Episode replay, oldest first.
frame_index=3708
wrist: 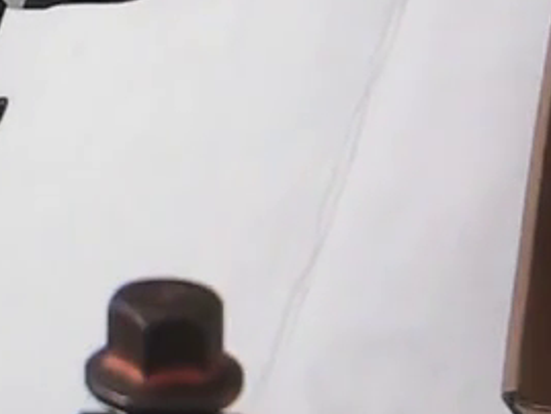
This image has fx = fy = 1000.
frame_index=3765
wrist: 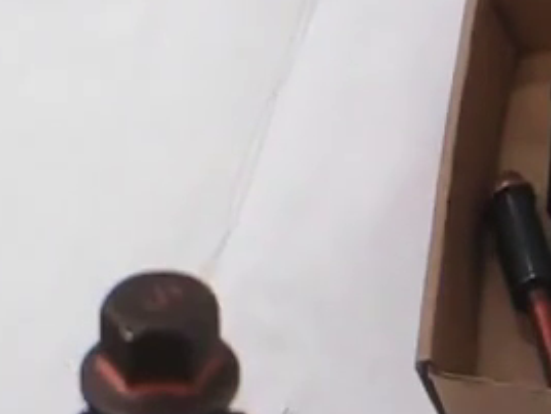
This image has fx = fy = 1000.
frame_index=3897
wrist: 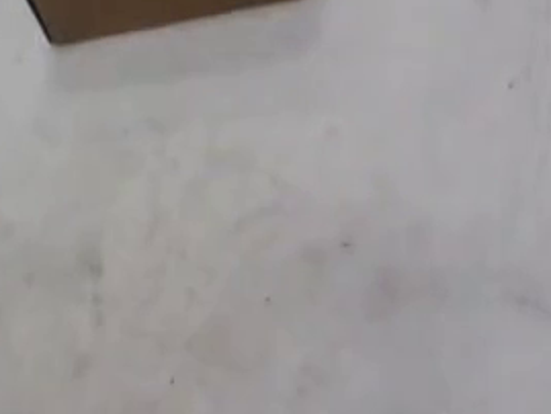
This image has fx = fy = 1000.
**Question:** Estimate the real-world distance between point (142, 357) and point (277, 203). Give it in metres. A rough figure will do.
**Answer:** About 0.08 metres apart.

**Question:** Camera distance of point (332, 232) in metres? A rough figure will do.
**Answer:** 0.38 metres or so.

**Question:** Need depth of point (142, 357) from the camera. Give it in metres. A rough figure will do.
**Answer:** It's 0.37 metres away.

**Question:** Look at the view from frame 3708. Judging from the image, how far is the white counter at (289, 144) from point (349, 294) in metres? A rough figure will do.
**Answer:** About 0.10 metres, straight-line.

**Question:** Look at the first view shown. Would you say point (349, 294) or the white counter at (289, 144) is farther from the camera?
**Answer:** The white counter at (289, 144), I'd say.

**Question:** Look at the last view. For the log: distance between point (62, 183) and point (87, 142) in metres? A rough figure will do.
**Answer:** Somewhere around 0.02 metres.

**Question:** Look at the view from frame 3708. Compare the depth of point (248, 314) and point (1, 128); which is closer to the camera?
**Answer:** Point (248, 314), I think.

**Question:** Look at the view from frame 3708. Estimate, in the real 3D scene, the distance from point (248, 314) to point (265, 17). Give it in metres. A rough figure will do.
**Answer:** About 0.18 metres.

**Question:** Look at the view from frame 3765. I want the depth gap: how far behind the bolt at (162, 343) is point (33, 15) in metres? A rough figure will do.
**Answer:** Estimated 0.51 metres.

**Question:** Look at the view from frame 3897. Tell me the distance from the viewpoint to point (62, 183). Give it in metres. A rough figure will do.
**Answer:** Looks like 0.42 metres.

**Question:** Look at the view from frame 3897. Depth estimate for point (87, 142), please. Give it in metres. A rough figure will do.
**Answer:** Its depth is about 0.42 metres.

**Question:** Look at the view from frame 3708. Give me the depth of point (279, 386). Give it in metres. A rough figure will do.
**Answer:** 0.41 metres, roughly.

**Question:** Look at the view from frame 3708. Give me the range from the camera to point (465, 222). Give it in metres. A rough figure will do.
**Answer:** About 0.40 metres from the camera.

